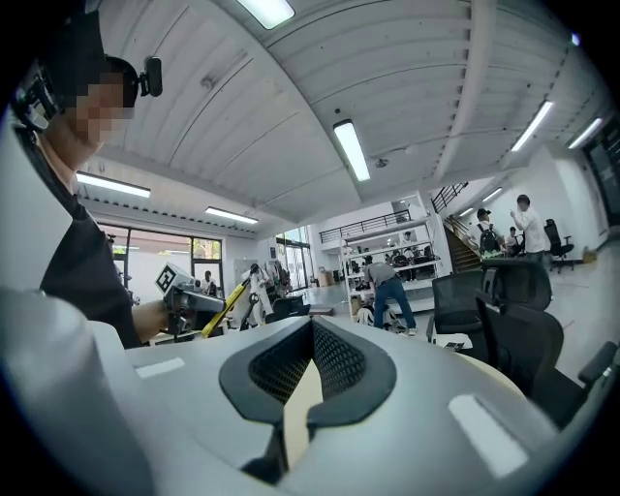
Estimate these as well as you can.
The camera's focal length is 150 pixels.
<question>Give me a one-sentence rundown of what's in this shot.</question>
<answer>A fisheye view from a gripper over a pale surface in a large white workshop, with a person wearing head-mounted gear at the left and several people, shelving and office chairs further back.</answer>
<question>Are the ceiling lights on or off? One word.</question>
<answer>On</answer>
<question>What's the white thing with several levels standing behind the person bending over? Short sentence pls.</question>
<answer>It's a shelving rack with items on it.</answer>
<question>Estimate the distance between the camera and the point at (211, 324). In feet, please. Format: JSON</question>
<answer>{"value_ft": 0.8}</answer>
